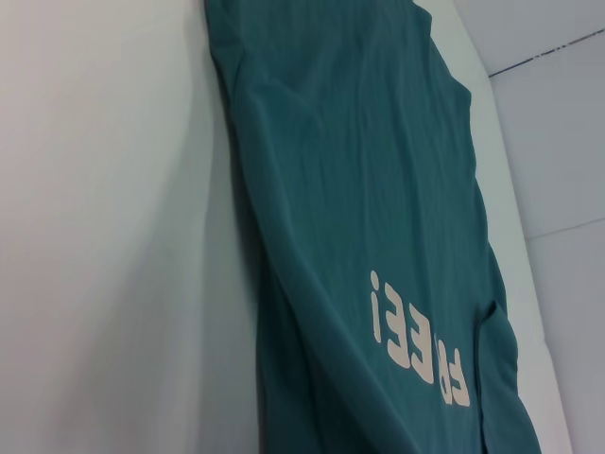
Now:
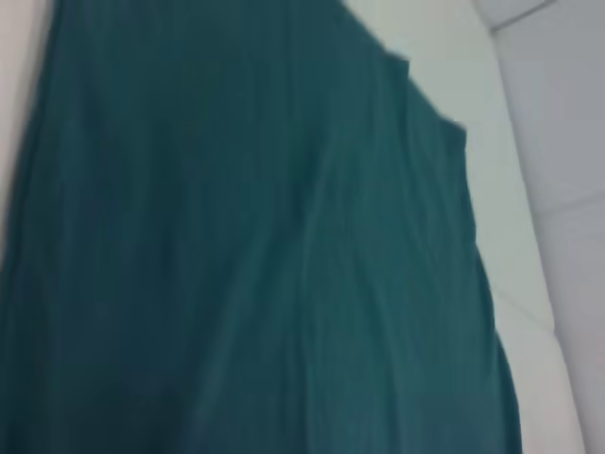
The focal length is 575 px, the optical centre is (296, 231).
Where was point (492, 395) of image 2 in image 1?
[506, 371]
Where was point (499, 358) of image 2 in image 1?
[510, 342]
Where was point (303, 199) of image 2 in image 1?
[370, 161]
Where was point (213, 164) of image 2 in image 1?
[314, 110]
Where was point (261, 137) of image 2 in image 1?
[341, 102]
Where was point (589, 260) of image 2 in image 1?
[575, 280]
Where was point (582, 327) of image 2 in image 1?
[569, 341]
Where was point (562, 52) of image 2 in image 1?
[551, 96]
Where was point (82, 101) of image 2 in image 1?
[238, 34]
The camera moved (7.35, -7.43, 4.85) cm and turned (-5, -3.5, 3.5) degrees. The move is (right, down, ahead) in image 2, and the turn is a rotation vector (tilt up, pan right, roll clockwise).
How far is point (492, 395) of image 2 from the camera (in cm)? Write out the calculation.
Match in image 1: (506, 371)
Lens distortion: small
Corrected for the turn = (506, 371) rotated by (5, 3.5, -3.5) degrees = (550, 307)
Shift in y = 307 − 395 = -88 px
Pixels from centre = 307 − 231 = 76 px
Depth = (focal length × move down − pixels from centre × move ahead) / shift = (575 × (-7.43) − 76 × 4.85) / (-88) = (-4272.25 − 368.6) / (-88) = -4640.85 / (-88) = 52.7 cm
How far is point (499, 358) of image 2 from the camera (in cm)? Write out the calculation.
Match in image 1: (510, 342)
Lens distortion: small
Corrected for the turn = (510, 342) rotated by (5, 3.5, -3.5) degrees = (553, 278)
Shift in y = 278 − 358 = -80 px
Pixels from centre = 278 − 231 = 47 px
Depth = (focal length × move down − pixels from centre × move ahead) / shift = (575 × (-7.43) − 47 × 4.85) / (-80) = (-4272.25 − 227.95) / (-80) = -4500.2 / (-80) = 56.3 cm
